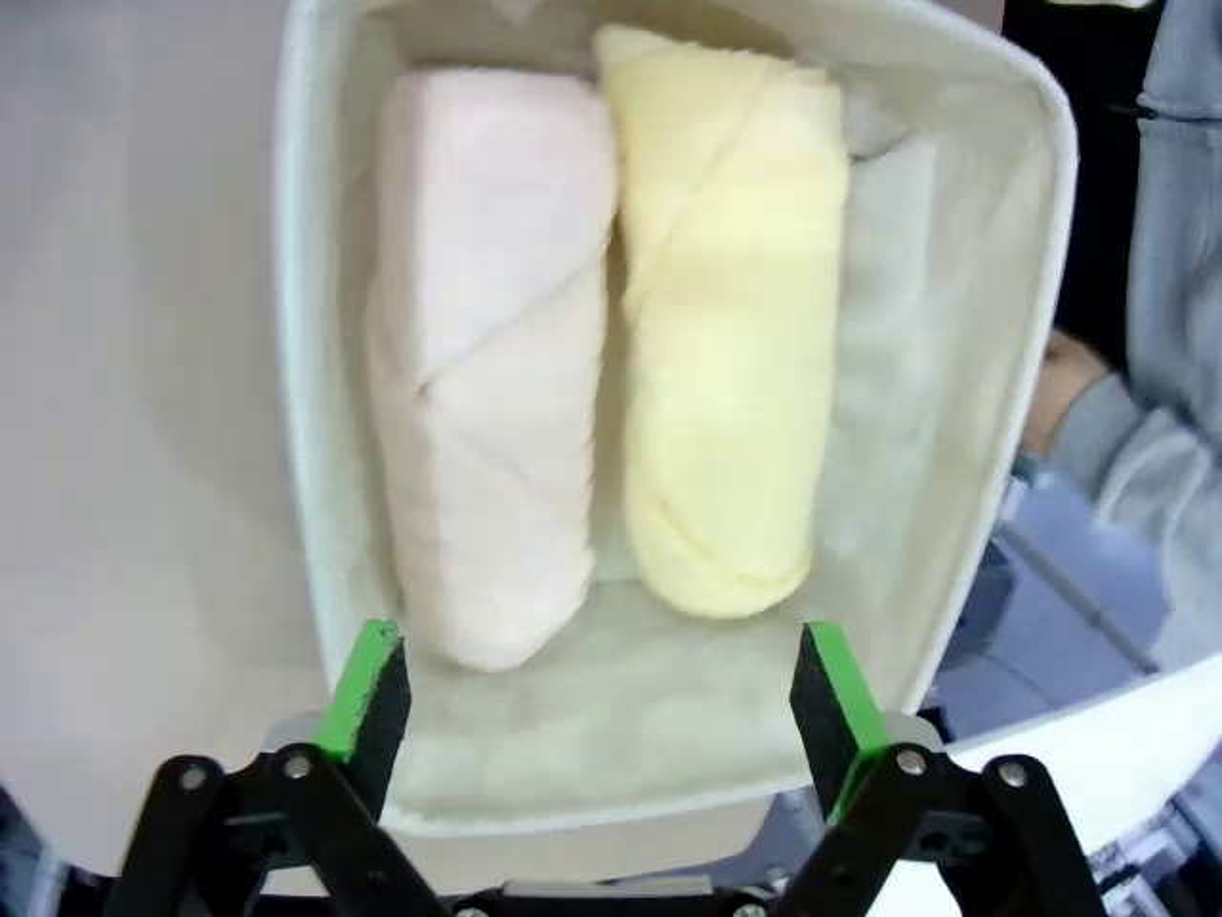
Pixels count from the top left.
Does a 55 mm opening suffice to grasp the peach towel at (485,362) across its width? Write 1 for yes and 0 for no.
0
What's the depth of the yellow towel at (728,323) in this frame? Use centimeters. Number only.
21.7
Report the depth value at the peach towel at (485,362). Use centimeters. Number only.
19.9
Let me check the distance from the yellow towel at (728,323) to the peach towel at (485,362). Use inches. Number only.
3.1
